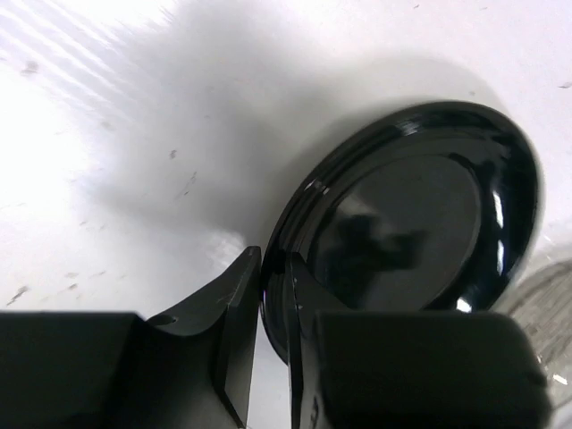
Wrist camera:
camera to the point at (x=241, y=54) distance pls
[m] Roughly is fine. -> 0.13m.
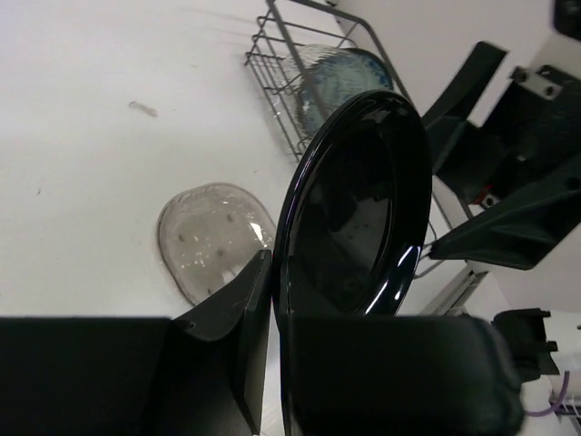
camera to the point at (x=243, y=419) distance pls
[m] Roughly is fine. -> 0.08m.
